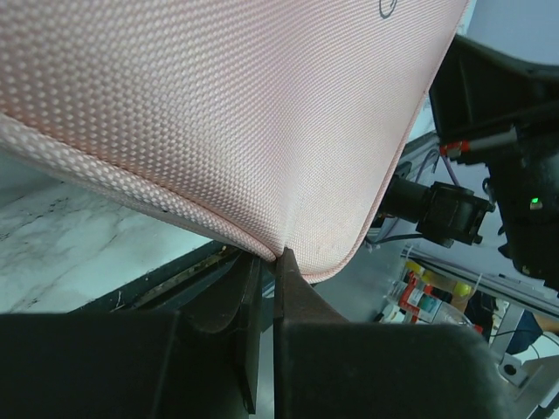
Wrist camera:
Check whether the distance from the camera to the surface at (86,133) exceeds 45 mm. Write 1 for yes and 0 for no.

1

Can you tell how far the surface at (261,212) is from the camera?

120 mm

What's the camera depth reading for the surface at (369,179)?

190 mm

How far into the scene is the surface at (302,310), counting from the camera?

80 mm

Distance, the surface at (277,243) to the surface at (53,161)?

78 mm

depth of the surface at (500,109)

230 mm

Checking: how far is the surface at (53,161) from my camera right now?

71 mm

